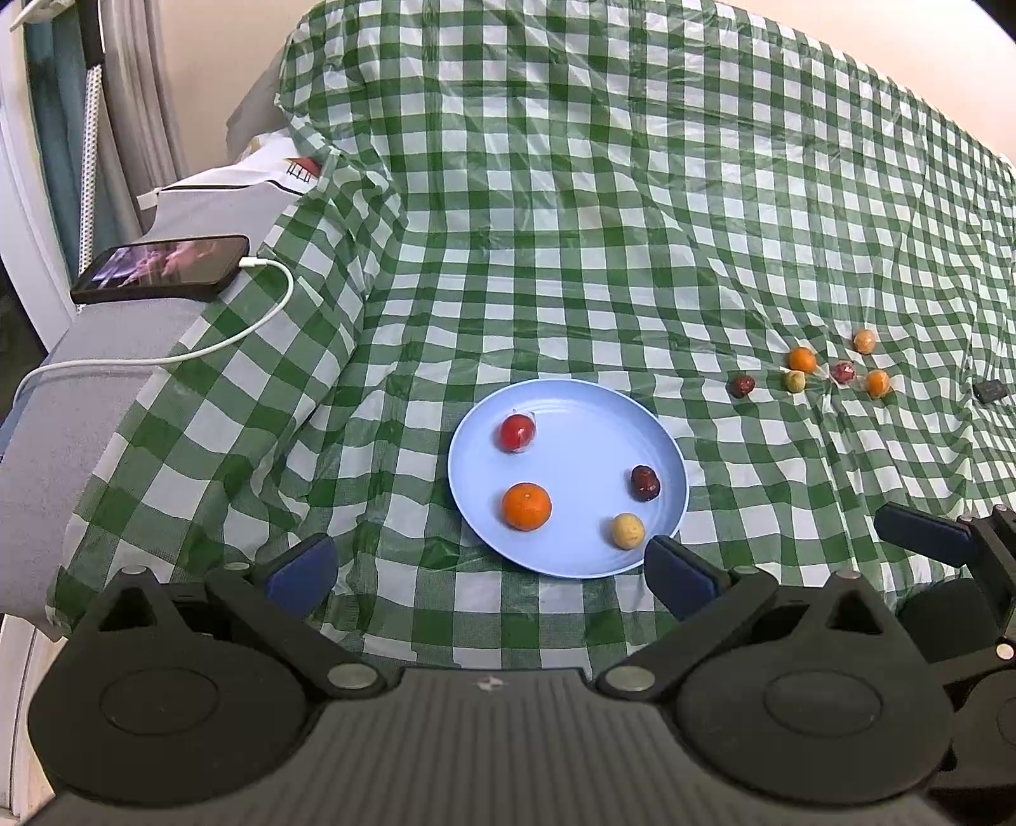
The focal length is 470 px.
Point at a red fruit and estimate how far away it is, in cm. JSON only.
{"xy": [516, 433], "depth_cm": 39.8}
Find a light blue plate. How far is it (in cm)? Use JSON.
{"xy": [572, 413], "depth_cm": 43.9}
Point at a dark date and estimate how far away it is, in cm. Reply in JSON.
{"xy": [645, 483], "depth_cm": 37.4}
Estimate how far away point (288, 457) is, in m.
0.356
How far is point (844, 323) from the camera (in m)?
0.576
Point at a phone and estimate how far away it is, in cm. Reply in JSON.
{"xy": [162, 269], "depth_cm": 29.1}
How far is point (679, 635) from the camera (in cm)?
6.9
